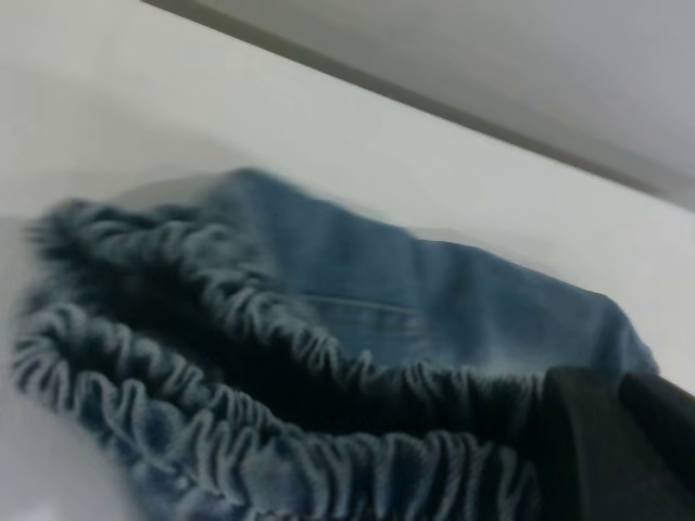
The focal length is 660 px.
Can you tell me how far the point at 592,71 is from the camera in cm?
46.6

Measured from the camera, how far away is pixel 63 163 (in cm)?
24.1

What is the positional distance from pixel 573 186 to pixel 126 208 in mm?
357

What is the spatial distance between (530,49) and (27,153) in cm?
32.2

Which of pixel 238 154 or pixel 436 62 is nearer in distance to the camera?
pixel 238 154

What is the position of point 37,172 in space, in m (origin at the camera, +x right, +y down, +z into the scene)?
(-0.111, -0.034, 0.234)

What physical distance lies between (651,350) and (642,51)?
0.245 m

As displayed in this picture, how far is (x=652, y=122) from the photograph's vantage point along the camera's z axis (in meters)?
0.548

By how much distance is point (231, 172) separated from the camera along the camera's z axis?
0.293m

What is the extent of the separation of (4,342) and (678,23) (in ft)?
1.342

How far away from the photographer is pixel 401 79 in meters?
0.439

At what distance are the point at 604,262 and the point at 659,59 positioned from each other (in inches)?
6.02

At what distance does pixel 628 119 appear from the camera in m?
0.541

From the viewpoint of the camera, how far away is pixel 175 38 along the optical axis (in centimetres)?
28.2

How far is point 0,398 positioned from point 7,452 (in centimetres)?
1.7

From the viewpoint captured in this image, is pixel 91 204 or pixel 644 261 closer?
pixel 91 204

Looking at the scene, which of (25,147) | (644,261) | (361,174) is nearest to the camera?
(25,147)

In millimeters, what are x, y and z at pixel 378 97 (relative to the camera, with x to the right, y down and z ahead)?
(13, -92, 358)

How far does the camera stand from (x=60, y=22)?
0.811ft

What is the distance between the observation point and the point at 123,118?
0.260 m

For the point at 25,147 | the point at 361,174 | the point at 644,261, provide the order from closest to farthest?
1. the point at 25,147
2. the point at 361,174
3. the point at 644,261

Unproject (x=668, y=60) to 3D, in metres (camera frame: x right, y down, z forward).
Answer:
(0.213, -0.142, 0.456)

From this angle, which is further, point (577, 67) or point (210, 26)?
point (577, 67)
